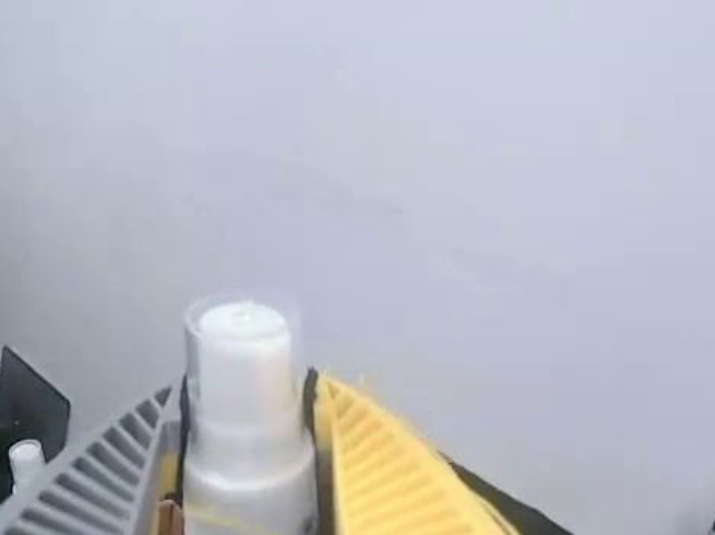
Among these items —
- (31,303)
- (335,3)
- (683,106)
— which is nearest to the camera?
(683,106)

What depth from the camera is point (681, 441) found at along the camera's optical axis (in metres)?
0.654

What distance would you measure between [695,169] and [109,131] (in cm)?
89.9

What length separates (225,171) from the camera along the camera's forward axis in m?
0.999

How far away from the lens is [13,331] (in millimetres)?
1404

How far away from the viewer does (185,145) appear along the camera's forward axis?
104.8cm

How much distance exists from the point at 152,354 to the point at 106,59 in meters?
0.505

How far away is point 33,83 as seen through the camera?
130.3cm

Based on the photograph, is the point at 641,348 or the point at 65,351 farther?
the point at 65,351

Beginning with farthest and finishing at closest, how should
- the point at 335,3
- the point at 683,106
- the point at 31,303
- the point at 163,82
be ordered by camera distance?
the point at 31,303 > the point at 163,82 > the point at 335,3 > the point at 683,106

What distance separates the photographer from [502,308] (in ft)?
2.479

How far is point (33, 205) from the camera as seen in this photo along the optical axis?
132.9 centimetres

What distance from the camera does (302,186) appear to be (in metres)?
0.913

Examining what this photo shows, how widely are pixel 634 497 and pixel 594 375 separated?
0.382 ft

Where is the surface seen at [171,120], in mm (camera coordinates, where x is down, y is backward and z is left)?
(-228, -1066, 288)

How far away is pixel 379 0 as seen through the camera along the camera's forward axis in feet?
2.712

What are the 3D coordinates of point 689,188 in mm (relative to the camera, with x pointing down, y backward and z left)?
(-68, -641, -286)

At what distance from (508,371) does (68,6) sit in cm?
99.8

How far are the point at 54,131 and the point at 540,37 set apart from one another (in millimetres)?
928

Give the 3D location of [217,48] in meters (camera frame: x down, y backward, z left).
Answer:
(-0.315, -0.995, 0.201)

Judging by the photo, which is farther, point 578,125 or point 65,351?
point 65,351

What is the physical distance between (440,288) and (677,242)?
0.244 m

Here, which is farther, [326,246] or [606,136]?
[326,246]
